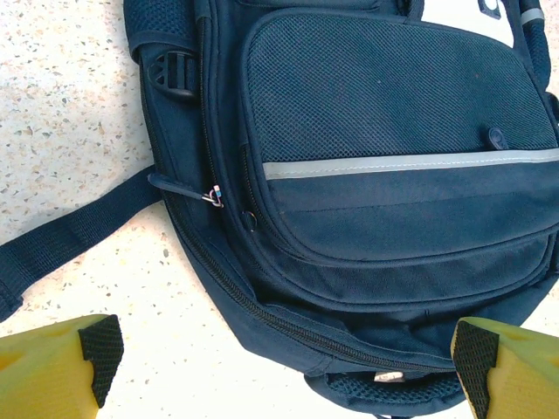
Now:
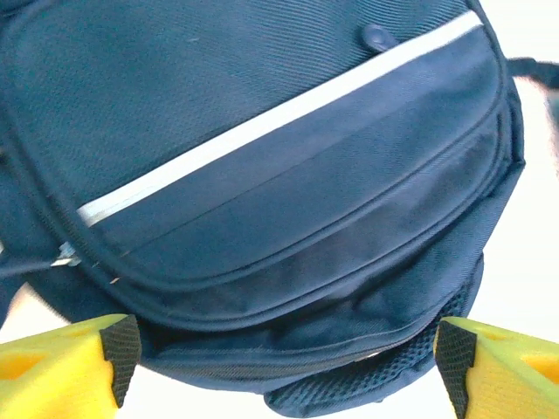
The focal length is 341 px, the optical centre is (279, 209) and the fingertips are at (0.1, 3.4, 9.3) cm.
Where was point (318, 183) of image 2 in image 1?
[428, 221]
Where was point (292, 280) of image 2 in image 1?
[382, 288]
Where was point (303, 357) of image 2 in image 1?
[376, 351]
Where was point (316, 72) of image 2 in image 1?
[449, 143]
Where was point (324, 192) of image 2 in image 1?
[430, 230]
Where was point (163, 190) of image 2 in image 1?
[326, 178]
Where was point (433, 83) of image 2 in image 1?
[524, 186]
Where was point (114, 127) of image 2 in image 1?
[308, 118]
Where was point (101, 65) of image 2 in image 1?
[314, 71]
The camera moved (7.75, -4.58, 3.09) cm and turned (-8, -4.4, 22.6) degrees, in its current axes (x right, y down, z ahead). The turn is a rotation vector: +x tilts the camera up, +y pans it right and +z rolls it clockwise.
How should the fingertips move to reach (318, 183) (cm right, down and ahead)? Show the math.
Same point in image 1: (428, 221)
Lens distortion: small
Without the rotation = (428, 221) rotated by (8, 4.4, -22.6) degrees = (446, 107)
Shift in x = 446 − 318 = 128 px
Pixels from centre = 446 − 279 = 167 px
Depth = (focal length × move right − pixels from centre × move ahead) / shift = (341 × 7.75 − 167 × 3.09) / 128 = (2642.75 − 516.03) / 128 = 2126.72 / 128 = 16.6 cm
Right of the camera = (x − centre x) × depth / focal length = (318 − 279) × 16.6 / 341 = 1.9 cm
Down from the camera = (y − centre y) × depth / focal length = (183 − 209) × 16.6 / 341 = -1.3 cm
Offset = (right, down, depth) − fingertips = (1.9, -1.3, 16.6) − (0.1, 3.4, 9.3) = (1.8, -4.7, 7.3) cm
Would closing now pinch that exact spot? no
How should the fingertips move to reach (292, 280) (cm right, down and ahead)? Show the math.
Same point in image 1: (382, 288)
Lens distortion: small
Without the rotation = (382, 288) rotated by (8, 4.4, -22.6) degrees = (423, 191)
Shift in x = 423 − 292 = 131 px
Pixels from centre = 423 − 279 = 144 px
Depth = (focal length × move right − pixels from centre × move ahead) / shift = (341 × 7.75 − 144 × 3.09) / 131 = (2642.75 − 444.96) / 131 = 2197.79 / 131 = 16.8 cm
Right of the camera = (x − centre x) × depth / focal length = (292 − 279) × 16.8 / 341 = 0.6 cm
Down from the camera = (y − centre y) × depth / focal length = (280 − 209) × 16.8 / 341 = 3.5 cm
Offset = (right, down, depth) − fingertips = (0.6, 3.5, 16.8) − (0.1, 3.4, 9.3) = (0.5, 0.1, 7.5) cm
Would closing now pinch that exact spot? no
